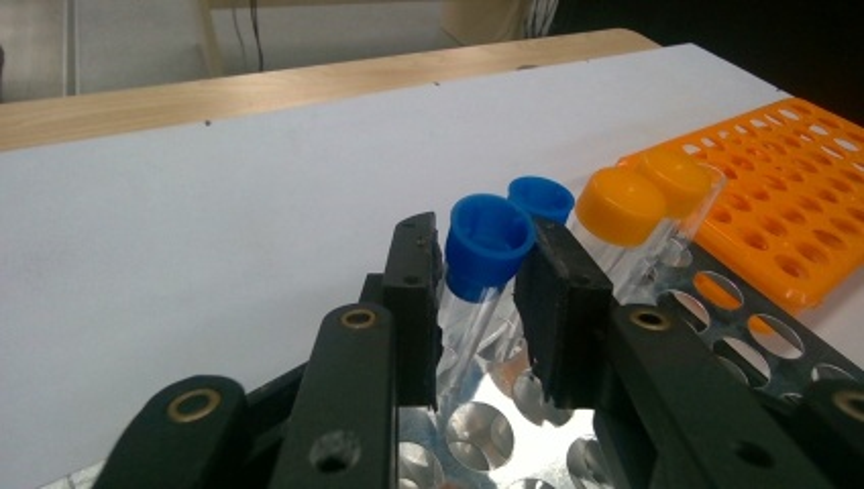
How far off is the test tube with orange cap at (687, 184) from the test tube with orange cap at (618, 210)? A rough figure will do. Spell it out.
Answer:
Three centimetres
